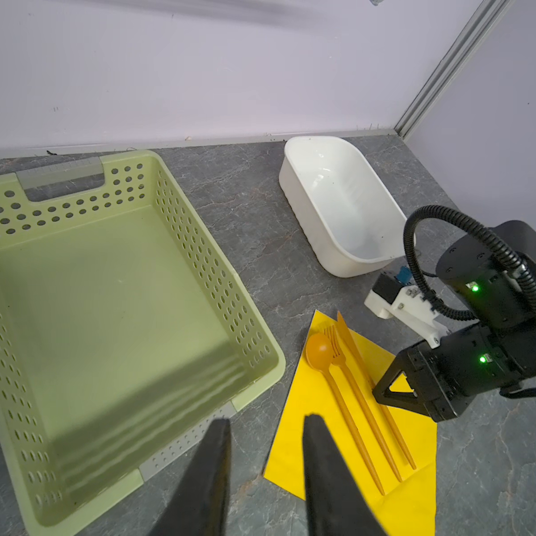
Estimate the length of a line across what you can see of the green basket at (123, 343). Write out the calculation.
Actual size ≈ 29.4 cm
Edge pixels: (71, 162), (162, 467)
Size in pixels = sqrt((162 - 71)^2 + (467 - 162)^2) = 318 px
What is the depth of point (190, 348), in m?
0.349
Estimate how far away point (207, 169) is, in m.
0.507
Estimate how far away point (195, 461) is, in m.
0.077
